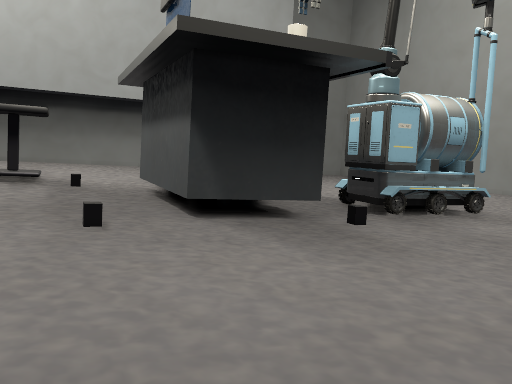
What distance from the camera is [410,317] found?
859 mm

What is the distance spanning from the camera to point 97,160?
20.947 feet

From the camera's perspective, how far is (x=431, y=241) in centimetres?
171.5

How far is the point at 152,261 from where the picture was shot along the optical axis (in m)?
1.165

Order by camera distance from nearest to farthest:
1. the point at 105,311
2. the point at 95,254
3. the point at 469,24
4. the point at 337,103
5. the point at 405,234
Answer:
the point at 105,311, the point at 95,254, the point at 405,234, the point at 469,24, the point at 337,103

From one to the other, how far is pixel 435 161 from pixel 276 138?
107.6 centimetres

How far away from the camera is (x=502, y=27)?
508.3 centimetres

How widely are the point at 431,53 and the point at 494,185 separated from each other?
1.974 m

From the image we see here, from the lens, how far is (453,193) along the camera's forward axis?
8.881 ft

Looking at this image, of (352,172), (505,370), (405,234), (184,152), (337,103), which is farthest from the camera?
(337,103)

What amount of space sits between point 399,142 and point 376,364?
202.5cm

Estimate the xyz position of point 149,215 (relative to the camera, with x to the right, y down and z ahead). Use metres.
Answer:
(-0.442, 0.098, 1.944)

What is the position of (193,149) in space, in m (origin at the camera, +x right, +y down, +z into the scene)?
(-0.257, -0.175, 1.925)

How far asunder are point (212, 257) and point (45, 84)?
532.6 cm

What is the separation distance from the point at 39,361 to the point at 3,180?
2.939 metres

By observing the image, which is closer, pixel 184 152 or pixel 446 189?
pixel 184 152

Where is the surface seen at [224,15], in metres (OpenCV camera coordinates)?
(-0.438, -2.456, 6.517)

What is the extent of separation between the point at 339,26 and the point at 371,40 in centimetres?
70.1

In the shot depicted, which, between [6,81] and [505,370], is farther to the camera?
[6,81]

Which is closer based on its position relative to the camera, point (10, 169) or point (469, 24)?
point (10, 169)

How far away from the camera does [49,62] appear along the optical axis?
18.778 ft

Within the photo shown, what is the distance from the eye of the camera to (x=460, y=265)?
4.371 feet

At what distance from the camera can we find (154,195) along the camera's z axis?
2.764 metres
